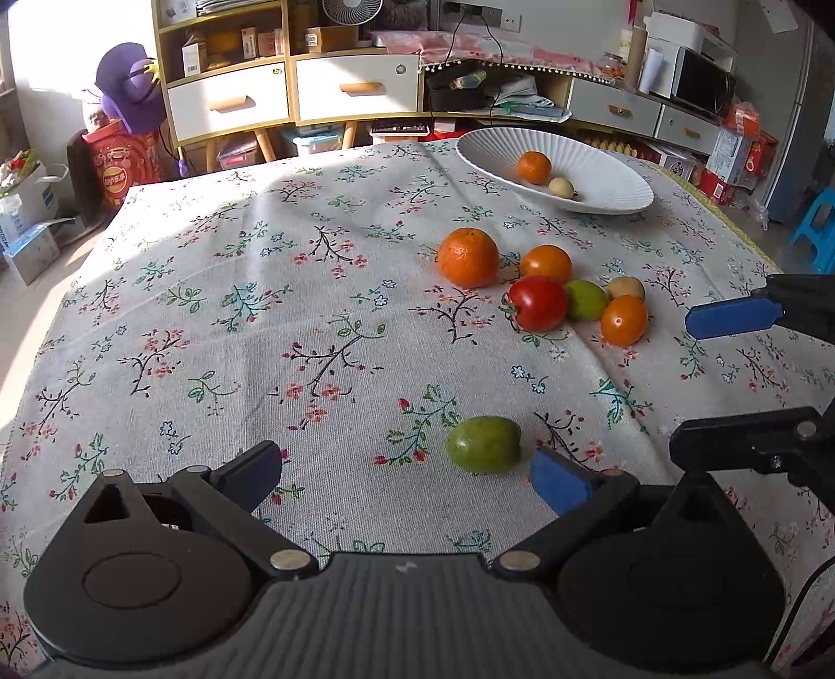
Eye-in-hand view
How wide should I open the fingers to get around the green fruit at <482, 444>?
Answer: 1.3 inches.
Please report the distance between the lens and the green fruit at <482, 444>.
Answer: 6.4 inches.
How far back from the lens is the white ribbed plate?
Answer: 13.9 inches.
